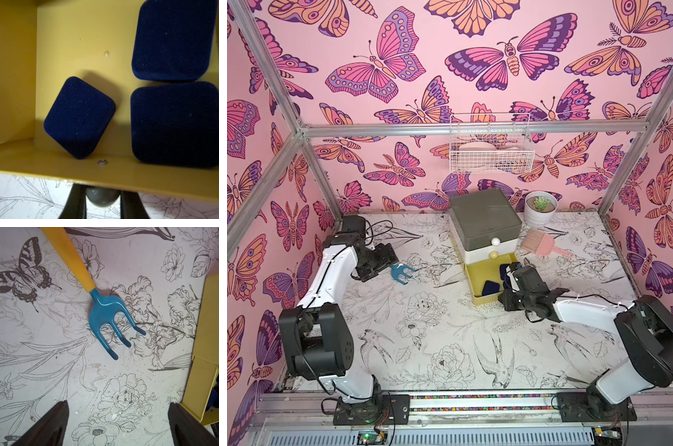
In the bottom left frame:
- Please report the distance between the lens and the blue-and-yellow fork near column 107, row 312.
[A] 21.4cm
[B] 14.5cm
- [A] 21.4cm
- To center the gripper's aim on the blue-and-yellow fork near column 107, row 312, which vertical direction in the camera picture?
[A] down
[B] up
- [B] up
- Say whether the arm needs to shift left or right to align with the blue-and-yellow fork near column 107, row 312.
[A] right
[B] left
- [B] left
